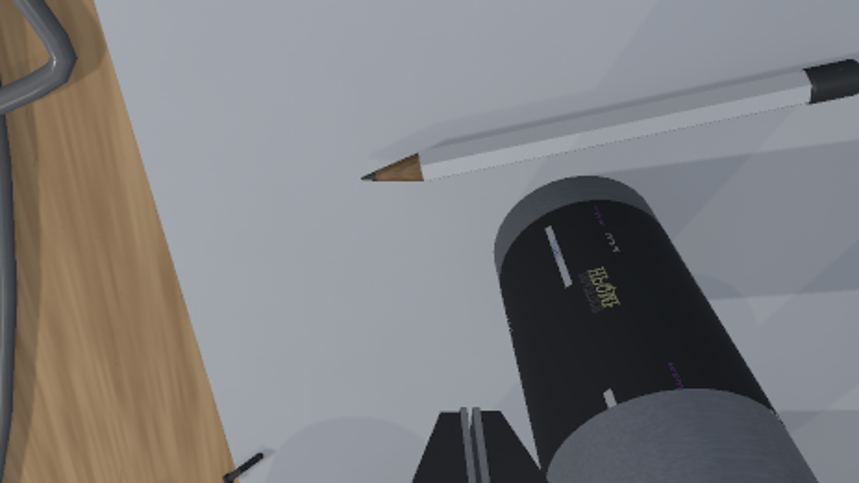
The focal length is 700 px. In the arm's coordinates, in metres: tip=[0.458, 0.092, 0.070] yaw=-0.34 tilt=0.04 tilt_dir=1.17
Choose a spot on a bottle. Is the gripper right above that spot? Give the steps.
Bottle: pixel (648, 398)
Spot straight below the gripper: (423, 81)
Offset right in the image ≈ 0.041 m
Offset up in the image ≈ -0.032 m
Image right, in the arm's axes = (cos(yaw), sin(yaw)) = (cos(-0.34), sin(-0.34)) = (0.943, -0.333)
Image up, in the arm's axes = (-sin(yaw), cos(yaw)) = (0.333, 0.943)
Move = offset right * image right + offset up * image up = 0.041 * (0.943, -0.333) + (-0.032) * (0.333, 0.943) = (0.028, -0.044) m
Goal = tip + move = (0.458, 0.092) + (0.028, -0.044) = (0.486, 0.048) m
Length of the move = sqrt(0.028^2 + (-0.044)^2) = 0.052 m
Lined up (within 0.02 m)? 0.052 >= 0.02, so no
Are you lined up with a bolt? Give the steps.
Bolt: pixel (241, 469)
Spot straight below the gripper: (423, 81)
Offset right in the image ≈ -0.070 m
Offset up in the image ≈ -0.163 m
Image right, in the arm's axes = (cos(yaw), sin(yaw)) = (cos(-0.34), sin(-0.34)) = (0.943, -0.333)
Image up, in the arm's axes = (-sin(yaw), cos(yaw)) = (0.333, 0.943)
Move = offset right * image right + offset up * image up = -0.070 * (0.943, -0.333) + (-0.163) * (0.333, 0.943) = (-0.120, -0.130) m
Goal = tip + move = (0.458, 0.092) + (-0.120, -0.130) = (0.338, -0.038) m
Length of the move = sqrt((-0.120)^2 + (-0.130)^2) = 0.177 m
Lined up (within 0.02 m)? 0.177 >= 0.02, so no
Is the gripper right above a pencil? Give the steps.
Pencil: pixel (630, 123)
Spot straight below the gripper: (423, 81)
Offset right in the image ≈ 0.057 m
Offset up in the image ≈ -0.008 m
Image right, in the arm's axes = (cos(yaw), sin(yaw)) = (cos(-0.34), sin(-0.34)) = (0.943, -0.333)
Image up, in the arm's axes = (-sin(yaw), cos(yaw)) = (0.333, 0.943)
Move = offset right * image right + offset up * image up = 0.057 * (0.943, -0.333) + (-0.008) * (0.333, 0.943) = (0.051, -0.027) m
Goal = tip + move = (0.458, 0.092) + (0.051, -0.027) = (0.509, 0.065) m
Length of the move = sqrt(0.051^2 + (-0.027)^2) = 0.058 m
Lined up (within 0.02 m)? 0.058 >= 0.02, so no
